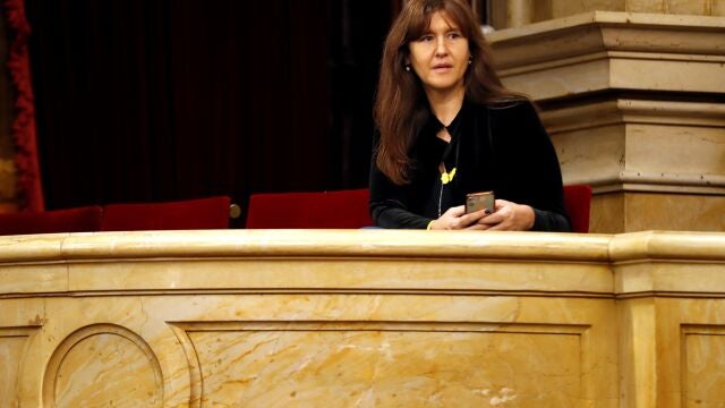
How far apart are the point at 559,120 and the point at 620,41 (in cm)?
39

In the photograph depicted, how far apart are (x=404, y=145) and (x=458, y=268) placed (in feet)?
4.10

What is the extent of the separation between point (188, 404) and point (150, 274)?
0.77 feet

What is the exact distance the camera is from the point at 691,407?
17.7ft

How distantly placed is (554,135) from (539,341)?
3133mm

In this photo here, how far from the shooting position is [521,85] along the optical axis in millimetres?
8648

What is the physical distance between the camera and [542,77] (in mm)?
8539

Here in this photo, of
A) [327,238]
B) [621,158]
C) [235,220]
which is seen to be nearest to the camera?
[327,238]

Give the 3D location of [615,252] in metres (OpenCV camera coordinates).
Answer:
(0.43, 0.08, 5.43)

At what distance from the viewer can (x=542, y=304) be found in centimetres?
545

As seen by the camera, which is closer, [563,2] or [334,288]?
[334,288]

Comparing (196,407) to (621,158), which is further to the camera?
(621,158)

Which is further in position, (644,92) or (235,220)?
(235,220)

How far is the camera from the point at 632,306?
5.43 meters

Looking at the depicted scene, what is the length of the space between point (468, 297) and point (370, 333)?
18cm

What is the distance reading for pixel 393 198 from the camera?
6.64 metres

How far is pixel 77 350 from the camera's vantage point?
5492 mm

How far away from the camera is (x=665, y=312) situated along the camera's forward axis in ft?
17.6

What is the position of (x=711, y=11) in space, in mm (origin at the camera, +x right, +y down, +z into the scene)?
(928, -510, 8492)

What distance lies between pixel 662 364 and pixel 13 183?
697cm

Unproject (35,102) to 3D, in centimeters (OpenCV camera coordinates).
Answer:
(-124, -39, 1217)

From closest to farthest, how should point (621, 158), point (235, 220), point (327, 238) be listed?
point (327, 238), point (621, 158), point (235, 220)

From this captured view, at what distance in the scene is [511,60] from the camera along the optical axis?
8.60 meters
